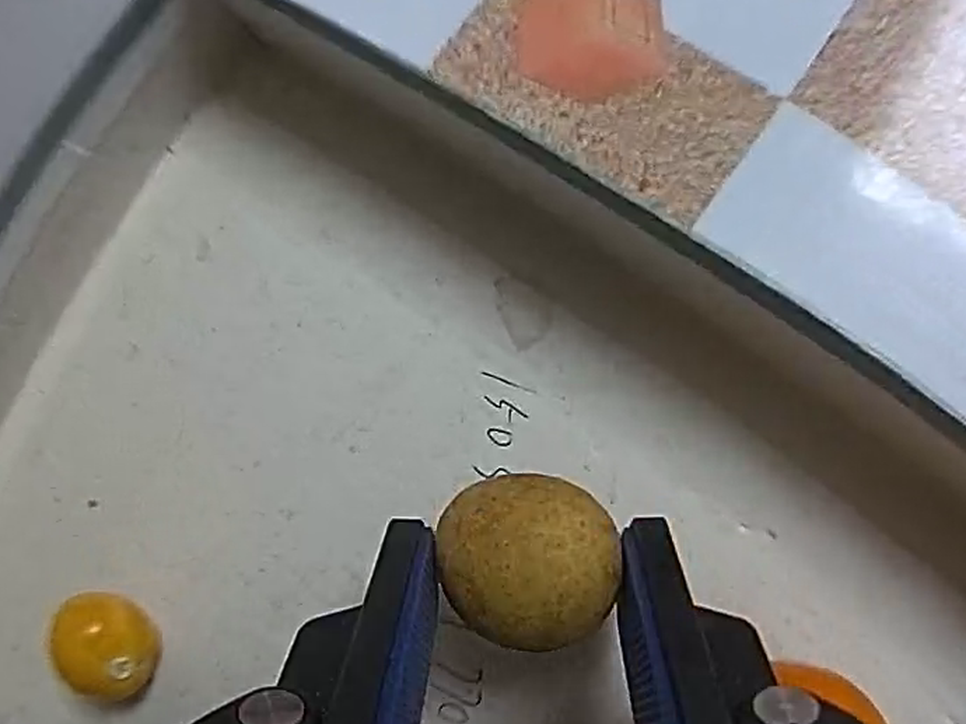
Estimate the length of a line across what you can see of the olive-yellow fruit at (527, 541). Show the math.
True span ≈ 2.5 cm
Opposite edges: (527, 475), (527, 650)
Span in pixels = 650 − 475 = 175 px
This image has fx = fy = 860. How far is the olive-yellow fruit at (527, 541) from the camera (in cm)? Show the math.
Distance from the camera = focal length × true span ÷ span in pixels = 860 × 2.5 ÷ 175 = 12.3 cm
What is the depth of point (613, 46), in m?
0.17
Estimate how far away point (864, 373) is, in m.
0.12
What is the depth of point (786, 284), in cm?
15.3
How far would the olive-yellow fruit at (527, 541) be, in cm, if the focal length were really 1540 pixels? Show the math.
Distance from the camera = focal length × true span ÷ span in pixels = 1540 × 2.5 ÷ 175 = 22.0 cm
